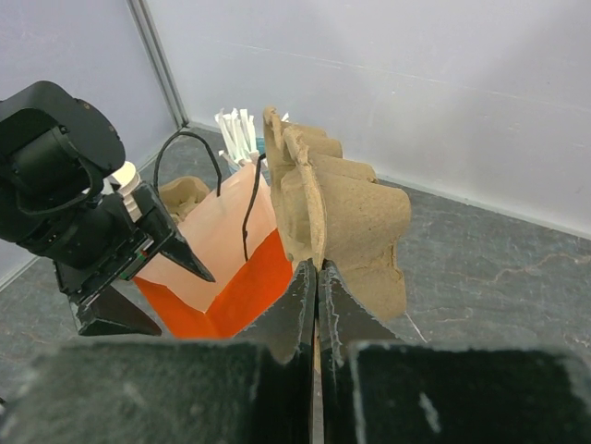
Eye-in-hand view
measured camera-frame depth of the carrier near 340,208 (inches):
6
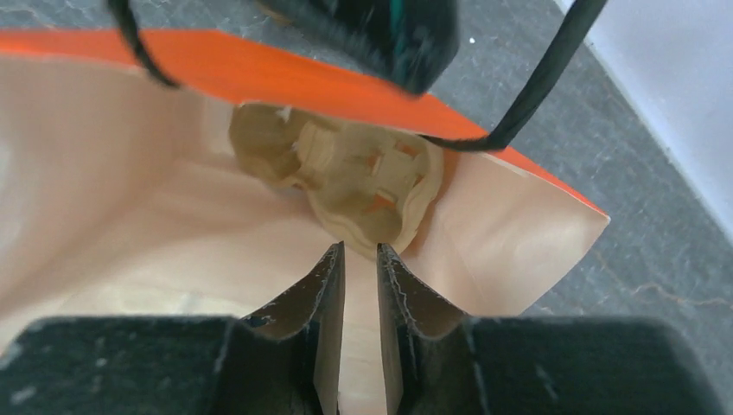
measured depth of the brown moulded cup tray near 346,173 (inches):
12
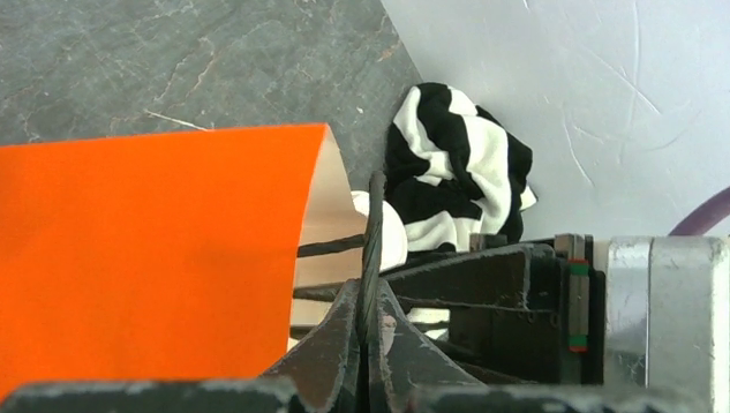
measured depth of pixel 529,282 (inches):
6
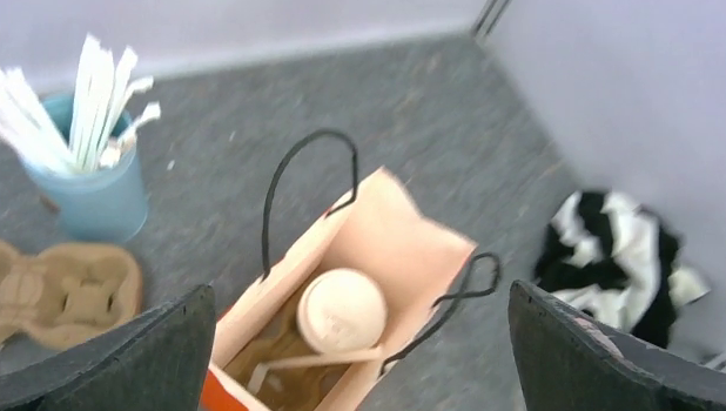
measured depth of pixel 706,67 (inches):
28
